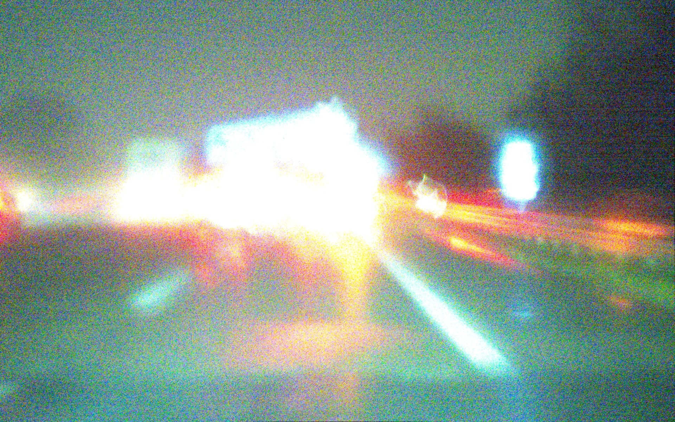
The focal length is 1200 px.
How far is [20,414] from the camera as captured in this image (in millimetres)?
8315

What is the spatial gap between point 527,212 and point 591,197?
210cm

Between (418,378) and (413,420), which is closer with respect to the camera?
(413,420)

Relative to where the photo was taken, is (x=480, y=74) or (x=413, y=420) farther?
(x=480, y=74)

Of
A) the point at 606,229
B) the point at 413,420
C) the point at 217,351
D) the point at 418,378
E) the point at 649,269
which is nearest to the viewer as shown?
the point at 413,420

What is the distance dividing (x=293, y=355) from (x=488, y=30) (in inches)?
1141

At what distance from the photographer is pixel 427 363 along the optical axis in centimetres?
1044

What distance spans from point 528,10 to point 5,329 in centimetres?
2840

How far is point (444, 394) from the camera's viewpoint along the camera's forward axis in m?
9.14

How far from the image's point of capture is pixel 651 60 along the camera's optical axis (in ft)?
97.5

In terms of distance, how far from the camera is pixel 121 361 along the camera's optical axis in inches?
414

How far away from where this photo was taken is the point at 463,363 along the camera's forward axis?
34.6ft

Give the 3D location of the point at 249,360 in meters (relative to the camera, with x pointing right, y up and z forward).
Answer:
(-0.76, -1.37, 10.73)

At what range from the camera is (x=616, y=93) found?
38.4 metres

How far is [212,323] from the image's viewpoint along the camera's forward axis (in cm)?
1392

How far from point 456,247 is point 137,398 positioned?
3108 centimetres

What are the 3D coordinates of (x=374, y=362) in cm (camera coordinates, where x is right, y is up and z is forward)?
(35, -138, 1076)

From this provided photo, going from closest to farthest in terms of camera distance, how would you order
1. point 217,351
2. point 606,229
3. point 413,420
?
point 413,420, point 217,351, point 606,229

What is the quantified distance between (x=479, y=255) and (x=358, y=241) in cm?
650

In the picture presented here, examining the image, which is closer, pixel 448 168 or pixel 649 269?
pixel 649 269

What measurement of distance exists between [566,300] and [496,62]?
7952 mm

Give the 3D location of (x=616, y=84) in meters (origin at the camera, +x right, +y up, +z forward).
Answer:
(8.97, 3.86, 38.43)

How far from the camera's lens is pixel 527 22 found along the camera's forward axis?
3860 cm
